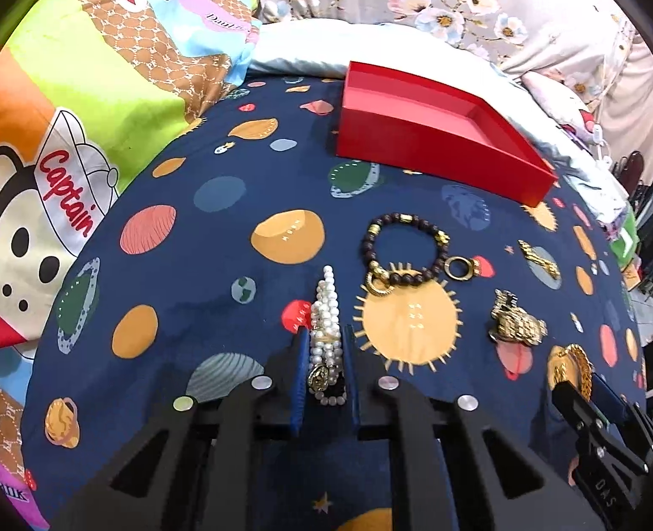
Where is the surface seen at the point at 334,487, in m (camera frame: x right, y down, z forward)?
(0.004, 0.104, 0.089)

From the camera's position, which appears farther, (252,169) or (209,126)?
(209,126)

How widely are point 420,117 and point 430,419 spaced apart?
36.9 cm

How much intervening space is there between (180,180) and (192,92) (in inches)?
6.85

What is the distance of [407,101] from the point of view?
343 mm

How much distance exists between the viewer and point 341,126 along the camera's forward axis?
7.62 inches

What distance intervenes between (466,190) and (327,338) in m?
0.192

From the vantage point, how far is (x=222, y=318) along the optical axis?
130 millimetres

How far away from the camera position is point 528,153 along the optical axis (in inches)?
9.12

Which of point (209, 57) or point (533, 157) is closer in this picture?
point (533, 157)

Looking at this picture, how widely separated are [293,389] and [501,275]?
0.586ft

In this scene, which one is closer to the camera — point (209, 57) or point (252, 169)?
point (252, 169)

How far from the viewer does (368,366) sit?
85 mm

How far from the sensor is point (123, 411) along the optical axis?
0.090 meters

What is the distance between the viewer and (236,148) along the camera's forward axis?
21.9 centimetres

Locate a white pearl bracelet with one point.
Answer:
[329,302]

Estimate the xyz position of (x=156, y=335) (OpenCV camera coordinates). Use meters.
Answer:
(-0.093, 0.039, 0.118)

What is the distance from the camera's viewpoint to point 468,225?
0.627 feet
